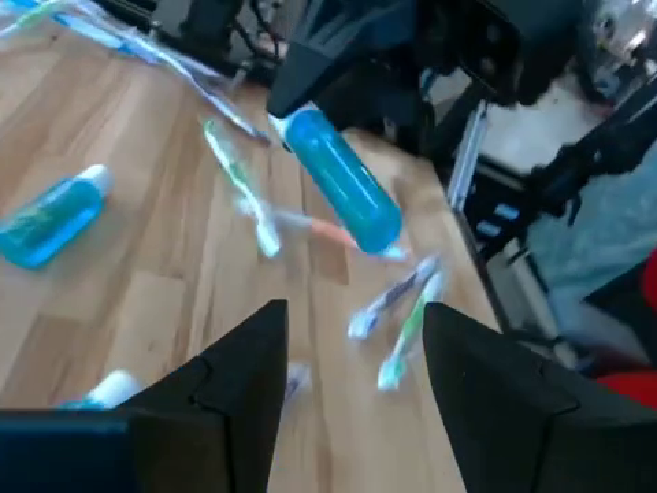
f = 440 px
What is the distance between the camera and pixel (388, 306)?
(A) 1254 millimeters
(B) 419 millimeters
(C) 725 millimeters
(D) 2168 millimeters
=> B
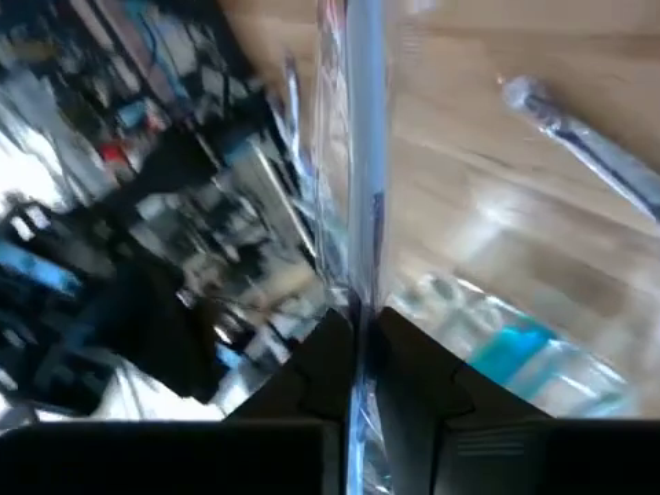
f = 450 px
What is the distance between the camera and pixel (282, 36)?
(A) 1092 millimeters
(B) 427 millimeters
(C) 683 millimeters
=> B
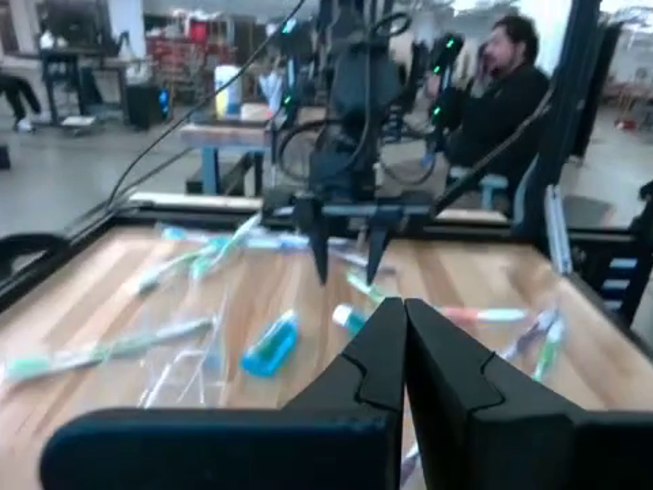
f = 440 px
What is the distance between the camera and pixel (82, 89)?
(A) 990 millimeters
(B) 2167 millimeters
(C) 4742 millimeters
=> C
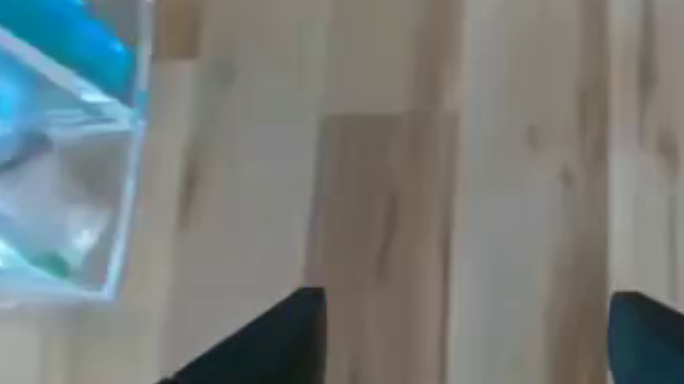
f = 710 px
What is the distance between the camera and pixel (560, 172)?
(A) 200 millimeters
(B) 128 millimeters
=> A
